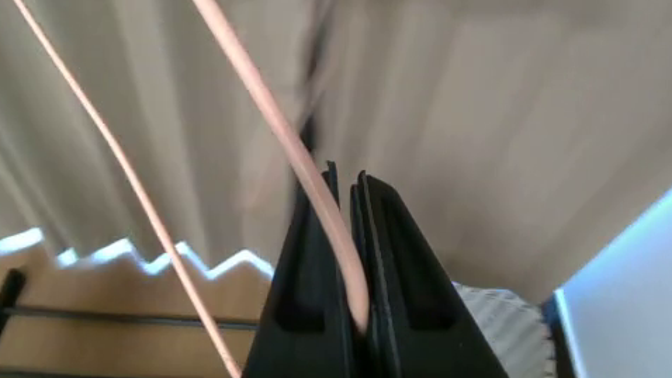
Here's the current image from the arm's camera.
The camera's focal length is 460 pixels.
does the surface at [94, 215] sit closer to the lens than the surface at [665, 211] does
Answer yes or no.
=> no
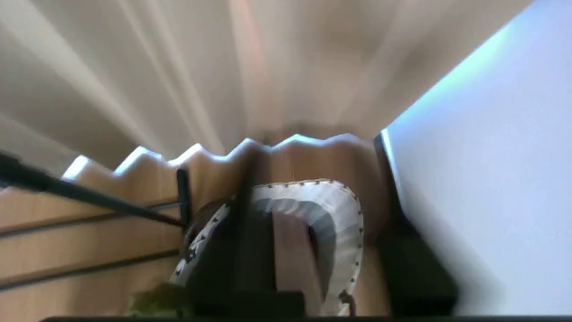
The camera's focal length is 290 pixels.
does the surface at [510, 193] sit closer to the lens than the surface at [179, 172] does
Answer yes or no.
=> yes
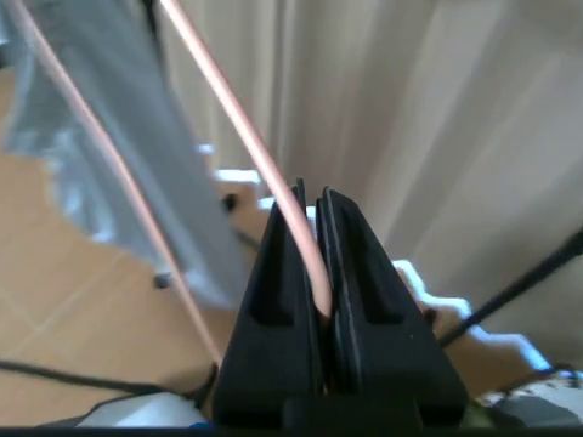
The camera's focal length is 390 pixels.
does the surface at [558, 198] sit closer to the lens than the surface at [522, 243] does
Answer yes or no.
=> yes
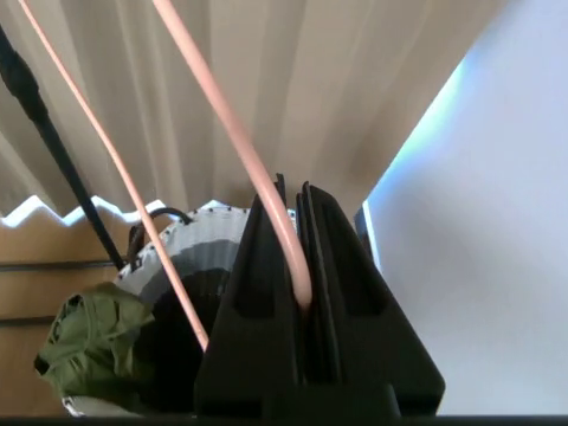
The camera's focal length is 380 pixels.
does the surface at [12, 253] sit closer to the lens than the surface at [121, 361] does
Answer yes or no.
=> no
